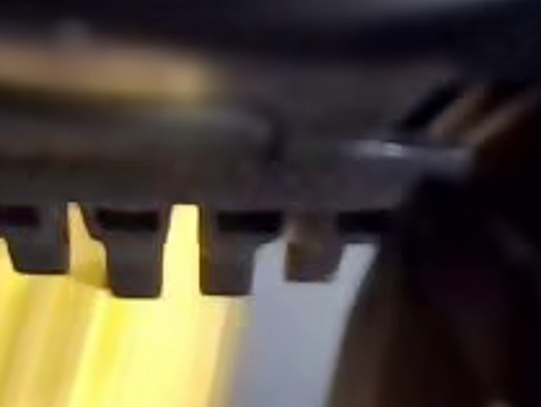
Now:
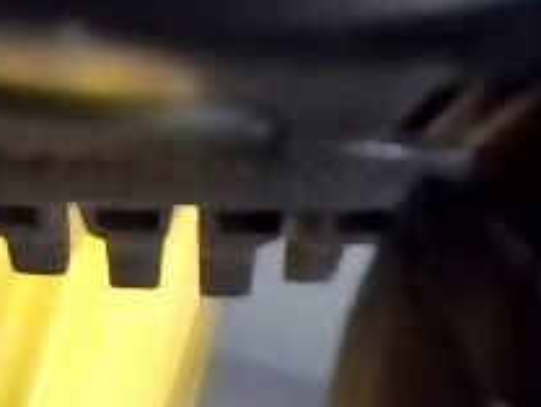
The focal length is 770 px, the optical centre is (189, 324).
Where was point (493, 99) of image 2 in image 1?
on the gripper
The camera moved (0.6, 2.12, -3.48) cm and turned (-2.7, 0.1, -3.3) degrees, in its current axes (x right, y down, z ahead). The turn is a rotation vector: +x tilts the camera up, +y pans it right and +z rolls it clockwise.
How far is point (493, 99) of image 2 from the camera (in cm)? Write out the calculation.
Match in image 1: it moves with the camera, so can't triangulate
Depth: about 5.3 cm
